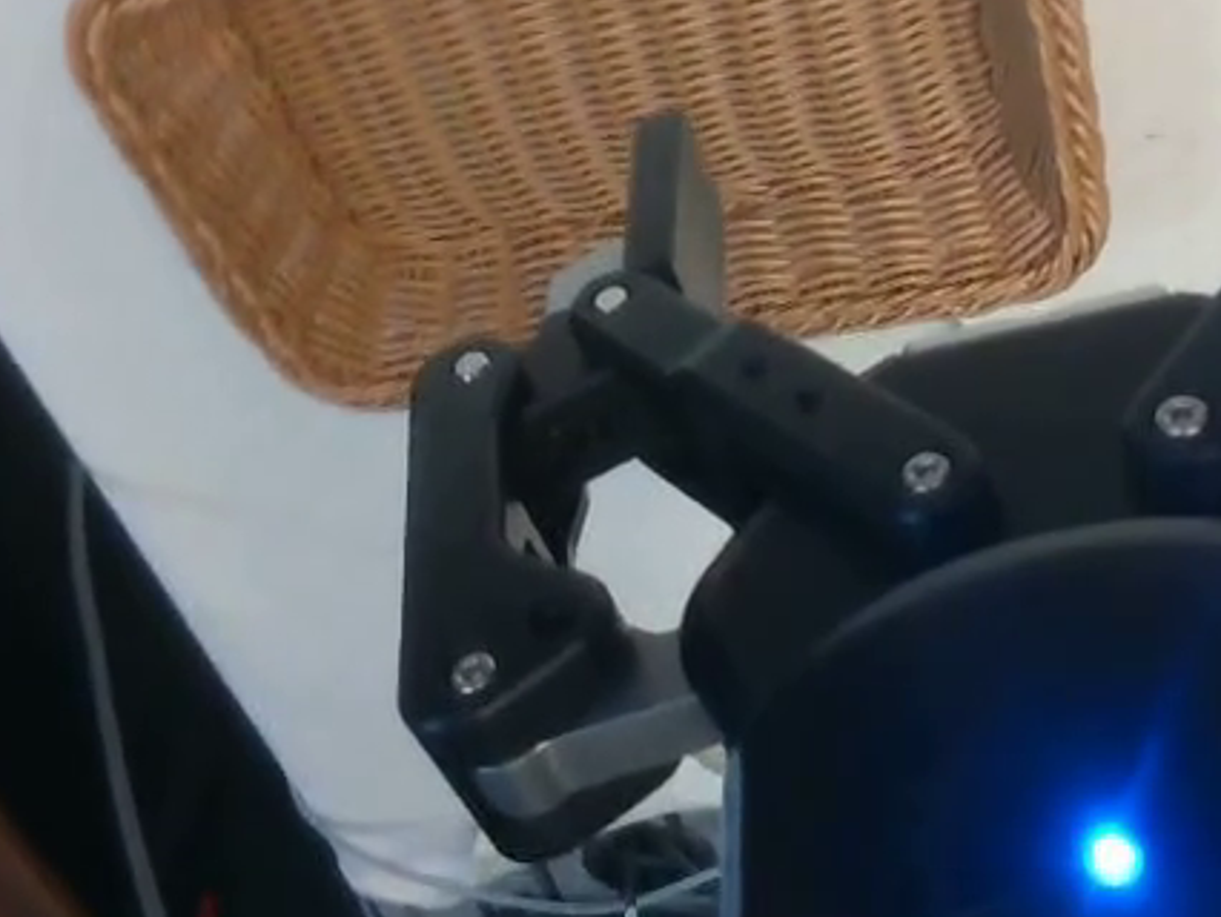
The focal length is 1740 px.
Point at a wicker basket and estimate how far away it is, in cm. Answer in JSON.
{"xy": [374, 98], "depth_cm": 59.1}
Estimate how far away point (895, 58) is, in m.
0.578
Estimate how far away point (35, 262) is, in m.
0.661
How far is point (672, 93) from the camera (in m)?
0.587
